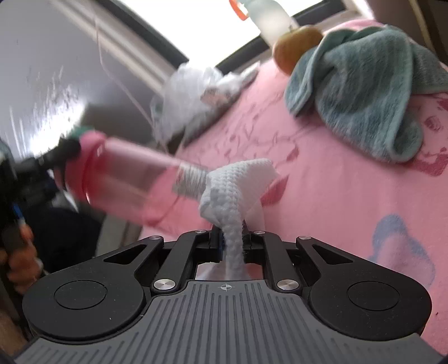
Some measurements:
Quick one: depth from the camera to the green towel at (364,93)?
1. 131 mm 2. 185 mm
1. 131 mm
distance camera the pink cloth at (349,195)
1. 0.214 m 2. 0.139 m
2. 0.139 m
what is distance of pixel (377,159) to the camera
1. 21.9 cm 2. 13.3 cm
2. 13.3 cm
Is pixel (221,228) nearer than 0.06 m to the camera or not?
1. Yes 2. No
2. No
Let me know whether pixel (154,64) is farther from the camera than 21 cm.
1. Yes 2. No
1. Yes
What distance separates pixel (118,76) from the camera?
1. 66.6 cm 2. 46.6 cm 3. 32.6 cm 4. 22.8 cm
2. 46.6 cm
